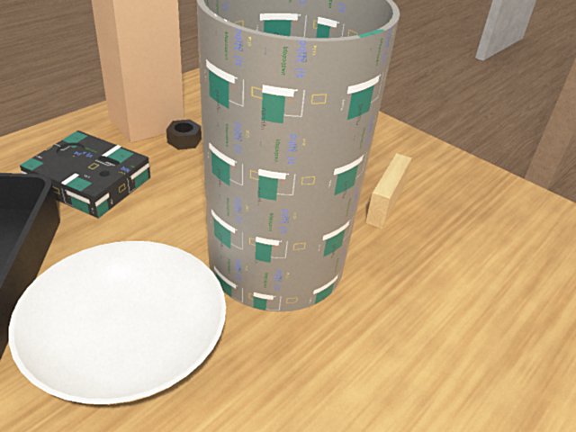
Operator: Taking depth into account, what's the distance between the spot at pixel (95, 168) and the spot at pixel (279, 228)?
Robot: About 22.3 centimetres.
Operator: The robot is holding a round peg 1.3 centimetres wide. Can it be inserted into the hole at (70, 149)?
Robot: Yes.
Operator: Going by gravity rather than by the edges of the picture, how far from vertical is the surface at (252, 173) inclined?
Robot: About 1 degree.
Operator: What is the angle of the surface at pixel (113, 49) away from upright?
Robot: About 0 degrees.
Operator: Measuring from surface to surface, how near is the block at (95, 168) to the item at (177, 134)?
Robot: About 5.4 centimetres.
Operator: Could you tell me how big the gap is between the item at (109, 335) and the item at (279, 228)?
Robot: About 1.0 centimetres.
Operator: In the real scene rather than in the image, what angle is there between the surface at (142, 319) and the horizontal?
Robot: About 0 degrees.
